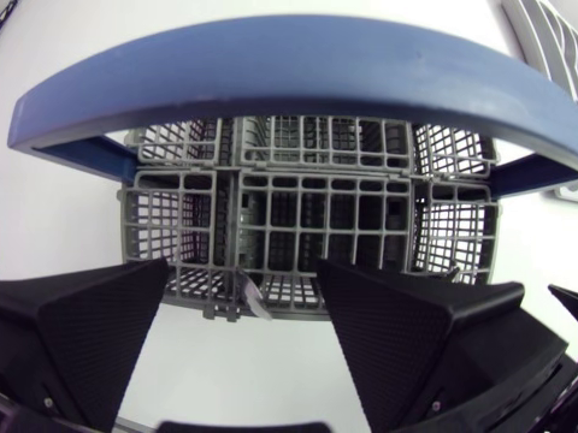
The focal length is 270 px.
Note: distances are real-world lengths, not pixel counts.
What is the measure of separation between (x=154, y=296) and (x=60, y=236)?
283mm

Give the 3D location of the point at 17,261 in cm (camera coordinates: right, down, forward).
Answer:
(-40.1, 8.2, 25.4)

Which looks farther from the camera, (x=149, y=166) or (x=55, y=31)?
(x=55, y=31)

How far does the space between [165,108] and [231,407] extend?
1.051ft

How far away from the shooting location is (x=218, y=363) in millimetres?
251

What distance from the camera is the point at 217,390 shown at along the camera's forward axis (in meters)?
0.251

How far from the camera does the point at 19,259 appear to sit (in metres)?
0.254

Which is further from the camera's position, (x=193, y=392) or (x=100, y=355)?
(x=193, y=392)

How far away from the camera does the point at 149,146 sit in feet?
0.426

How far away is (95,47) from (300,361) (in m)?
0.476

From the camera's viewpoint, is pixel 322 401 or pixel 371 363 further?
pixel 322 401

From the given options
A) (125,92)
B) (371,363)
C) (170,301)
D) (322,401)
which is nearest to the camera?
(125,92)

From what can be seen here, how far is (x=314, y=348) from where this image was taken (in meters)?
0.251

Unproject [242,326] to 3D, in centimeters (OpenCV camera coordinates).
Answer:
(-4.2, 10.9, 25.2)

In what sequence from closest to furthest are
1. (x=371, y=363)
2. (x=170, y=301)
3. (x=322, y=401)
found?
(x=371, y=363) → (x=170, y=301) → (x=322, y=401)

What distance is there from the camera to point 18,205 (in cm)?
25.5

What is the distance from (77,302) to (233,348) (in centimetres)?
23.4

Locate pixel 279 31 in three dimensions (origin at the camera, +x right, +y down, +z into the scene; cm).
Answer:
(0.0, -2.7, 3.3)

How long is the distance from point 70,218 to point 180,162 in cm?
24.4

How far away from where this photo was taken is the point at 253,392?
0.251 metres

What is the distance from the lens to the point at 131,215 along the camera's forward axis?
0.135m

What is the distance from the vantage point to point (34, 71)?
0.257 meters

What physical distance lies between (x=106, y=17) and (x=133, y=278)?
424 mm
